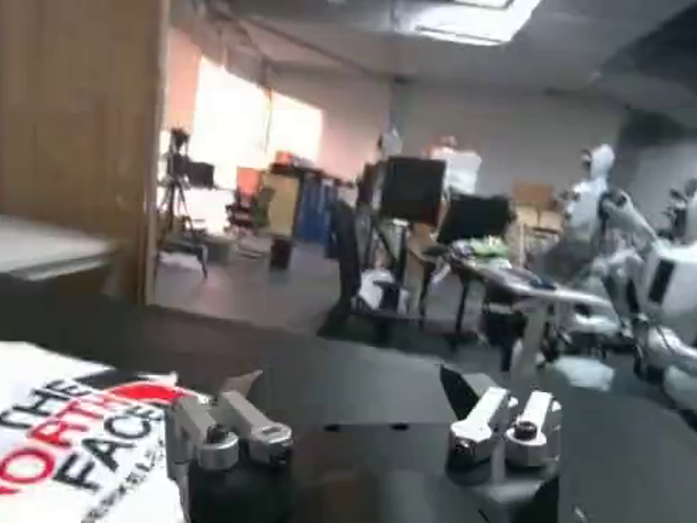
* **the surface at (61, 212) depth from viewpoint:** 157.9 centimeters
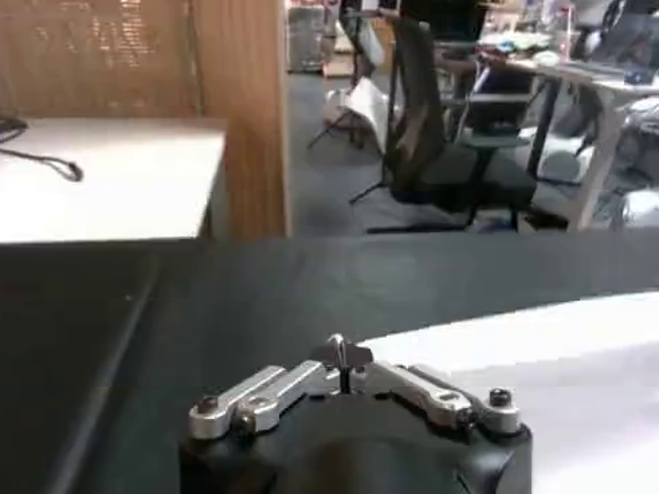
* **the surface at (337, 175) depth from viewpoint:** 301.9 centimeters
